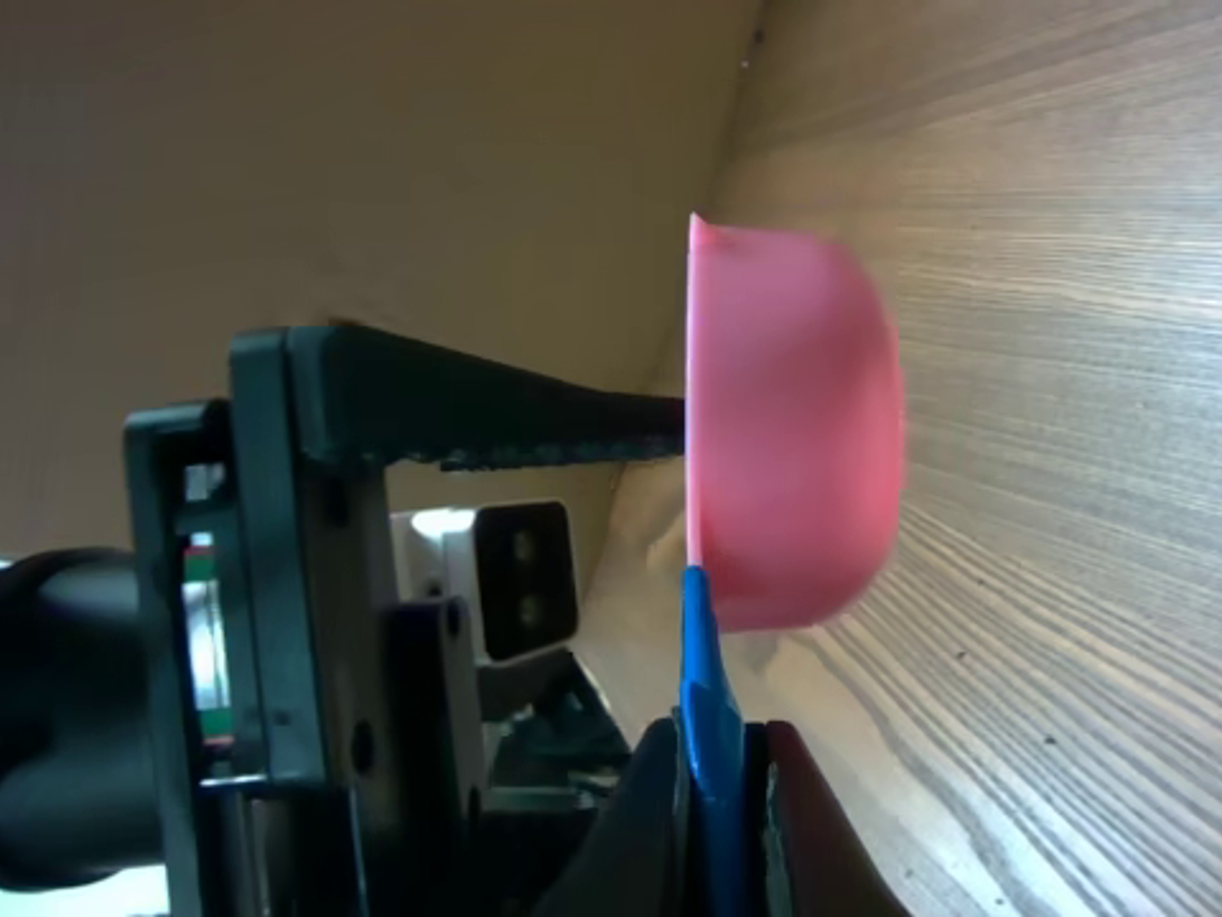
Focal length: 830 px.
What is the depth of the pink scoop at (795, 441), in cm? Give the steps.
Physical size: about 6.4 cm
Edge pixels: (795, 235), (795, 625)
Apparent size = 625 - 235 = 390 px
Distance from the camera = focal length * physical size / apparent size = 830 * 6.4 / 390 = 13.6 cm
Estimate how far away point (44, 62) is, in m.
0.578
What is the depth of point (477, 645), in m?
0.209
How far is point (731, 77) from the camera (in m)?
0.774
